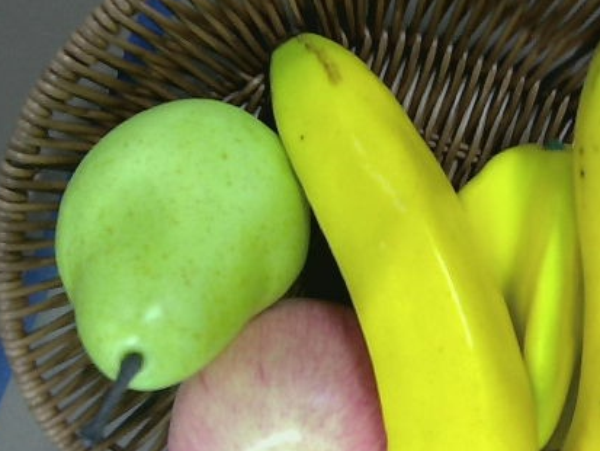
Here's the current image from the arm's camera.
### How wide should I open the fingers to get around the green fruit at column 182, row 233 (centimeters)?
Roughly 7.3 centimetres.

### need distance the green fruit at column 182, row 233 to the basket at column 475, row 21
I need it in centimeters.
About 11.5 centimetres, straight-line.

